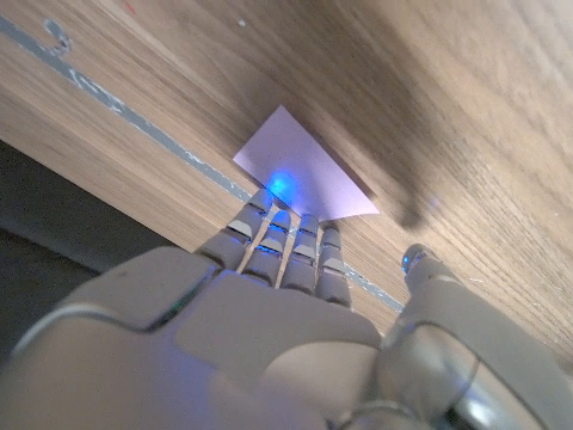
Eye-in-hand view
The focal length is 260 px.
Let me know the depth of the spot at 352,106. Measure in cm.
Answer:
9.3
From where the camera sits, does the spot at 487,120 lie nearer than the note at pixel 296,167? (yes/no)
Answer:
yes
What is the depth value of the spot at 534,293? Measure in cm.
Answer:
11.6
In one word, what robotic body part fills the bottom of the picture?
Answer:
Hand
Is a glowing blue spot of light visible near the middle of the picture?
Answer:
Yes, it is
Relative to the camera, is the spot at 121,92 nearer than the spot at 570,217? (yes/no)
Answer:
no
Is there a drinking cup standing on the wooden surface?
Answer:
No, there isn't
